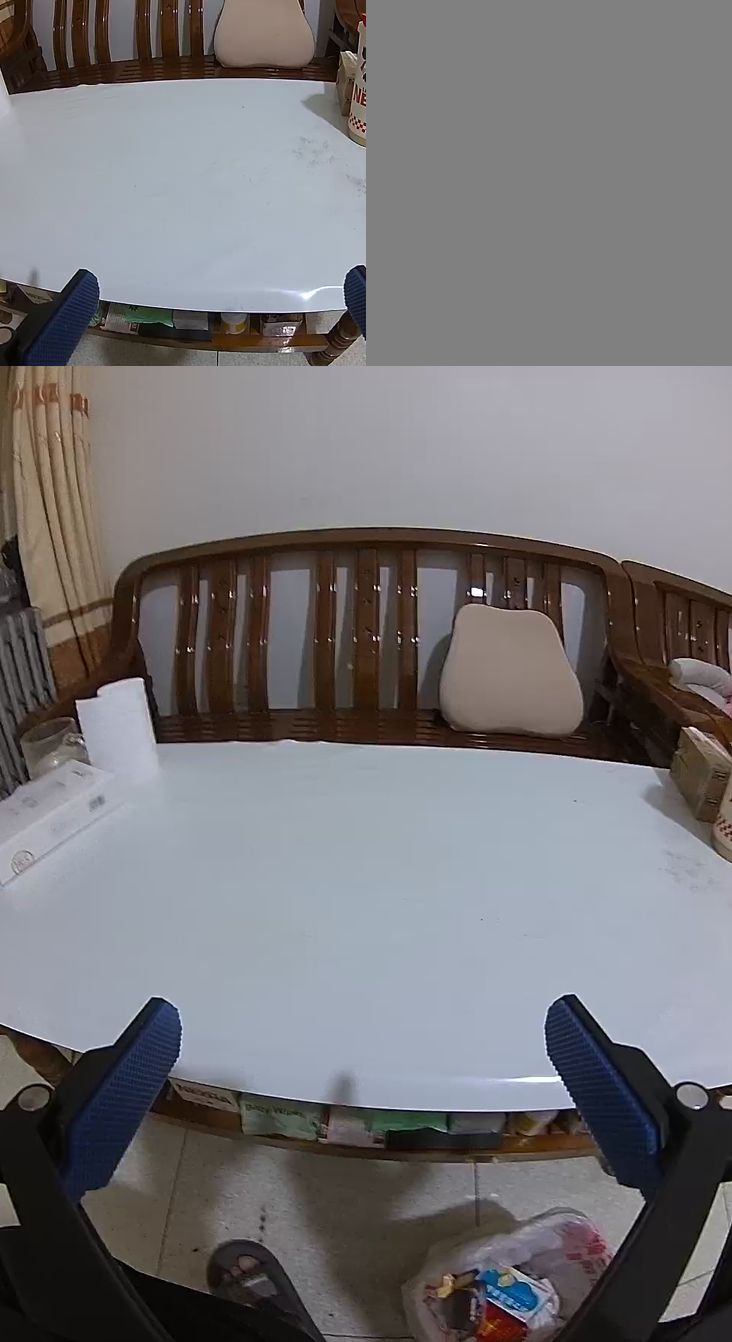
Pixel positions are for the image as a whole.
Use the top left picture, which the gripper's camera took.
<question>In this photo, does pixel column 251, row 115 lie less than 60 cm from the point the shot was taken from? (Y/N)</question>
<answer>Y</answer>
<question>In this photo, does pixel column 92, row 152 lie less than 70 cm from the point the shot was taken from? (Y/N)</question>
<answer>Y</answer>
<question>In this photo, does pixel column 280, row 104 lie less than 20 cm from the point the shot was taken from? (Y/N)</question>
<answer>N</answer>
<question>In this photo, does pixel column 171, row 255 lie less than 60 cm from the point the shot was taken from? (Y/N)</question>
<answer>Y</answer>
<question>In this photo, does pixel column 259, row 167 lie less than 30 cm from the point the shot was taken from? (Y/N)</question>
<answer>N</answer>
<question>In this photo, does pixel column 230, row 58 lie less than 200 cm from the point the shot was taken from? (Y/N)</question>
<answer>Y</answer>
